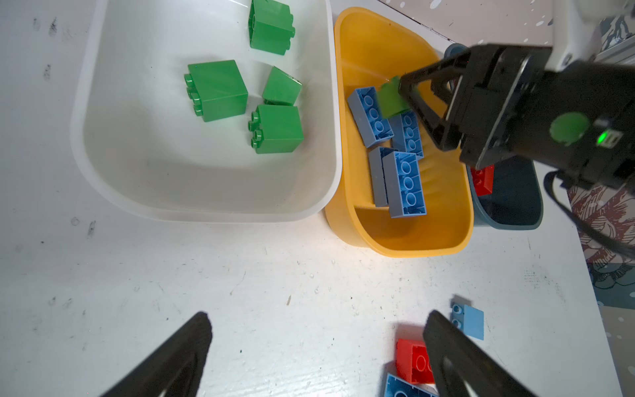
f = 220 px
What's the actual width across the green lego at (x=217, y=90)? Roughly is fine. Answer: That'd be about 5 cm.
